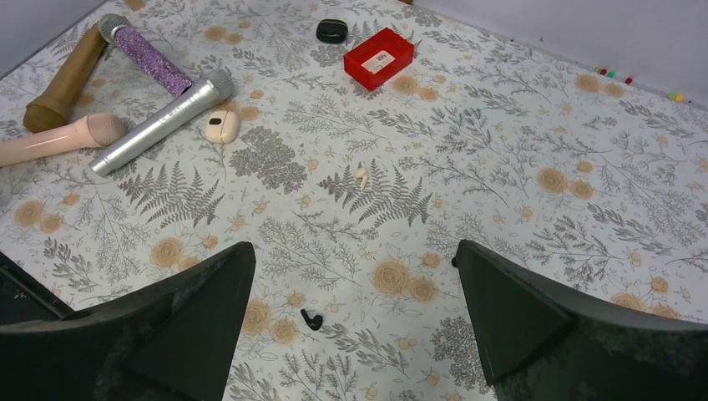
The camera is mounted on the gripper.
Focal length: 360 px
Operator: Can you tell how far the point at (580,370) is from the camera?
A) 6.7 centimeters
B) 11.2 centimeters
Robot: A)
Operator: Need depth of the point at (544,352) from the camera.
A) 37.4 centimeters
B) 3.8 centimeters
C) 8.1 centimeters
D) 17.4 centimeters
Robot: C)
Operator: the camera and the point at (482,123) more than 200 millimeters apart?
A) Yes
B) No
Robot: A)
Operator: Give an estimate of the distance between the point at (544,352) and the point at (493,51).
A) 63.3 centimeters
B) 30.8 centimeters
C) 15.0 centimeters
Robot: A)
